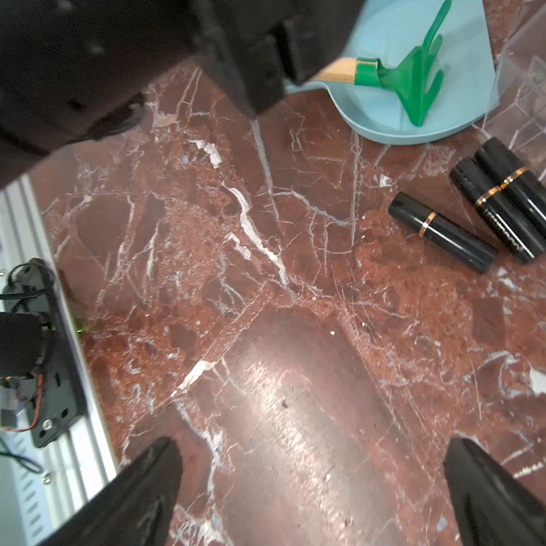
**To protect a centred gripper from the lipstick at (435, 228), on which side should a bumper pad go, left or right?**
Right.

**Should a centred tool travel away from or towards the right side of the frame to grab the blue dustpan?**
Towards.

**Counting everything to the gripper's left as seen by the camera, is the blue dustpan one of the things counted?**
No.

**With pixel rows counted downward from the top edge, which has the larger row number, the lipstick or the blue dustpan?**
The lipstick.

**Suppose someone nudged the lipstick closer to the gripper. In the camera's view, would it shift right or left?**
Left.

